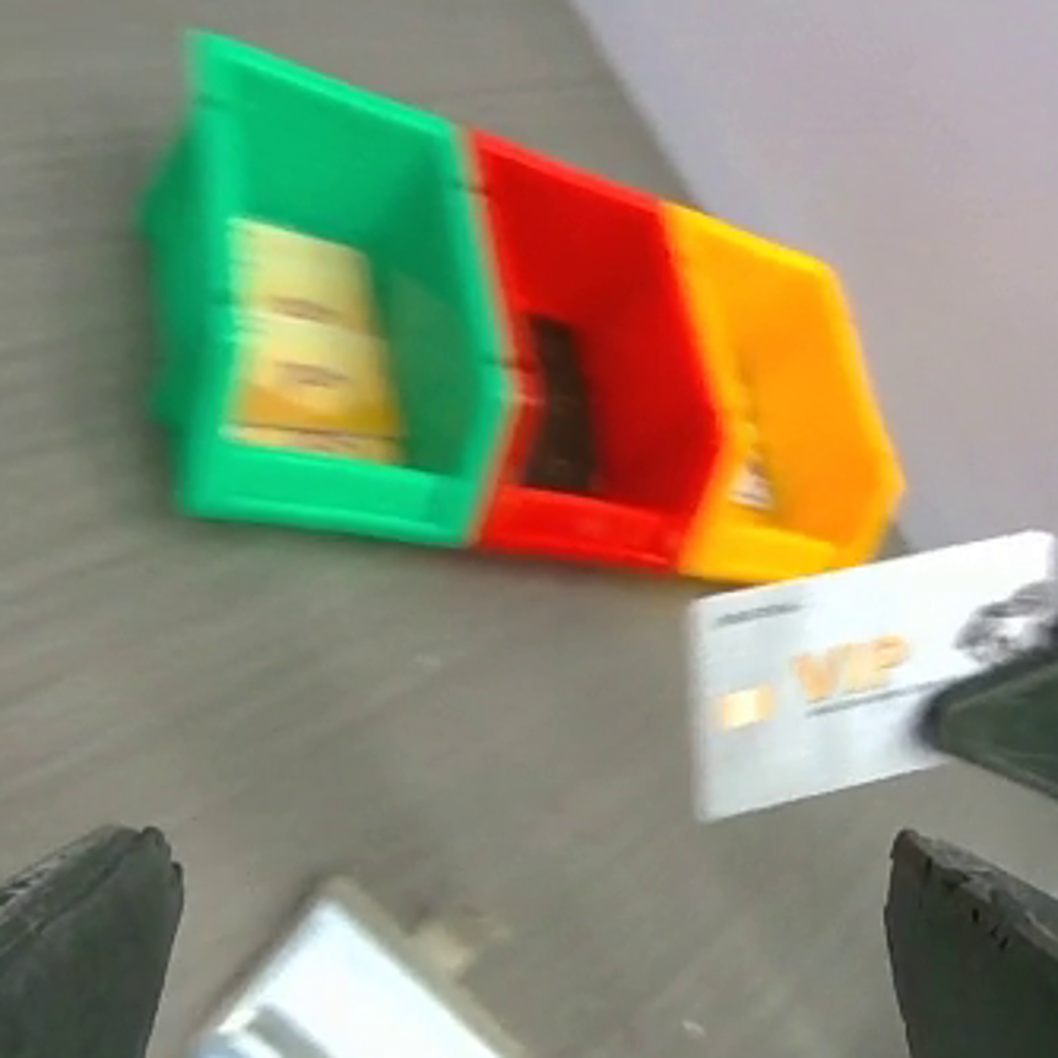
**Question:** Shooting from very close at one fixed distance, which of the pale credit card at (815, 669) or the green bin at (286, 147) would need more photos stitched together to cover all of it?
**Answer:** The green bin.

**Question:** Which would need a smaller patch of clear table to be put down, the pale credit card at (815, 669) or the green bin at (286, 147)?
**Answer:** The pale credit card.

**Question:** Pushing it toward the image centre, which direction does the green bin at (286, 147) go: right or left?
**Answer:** Right.

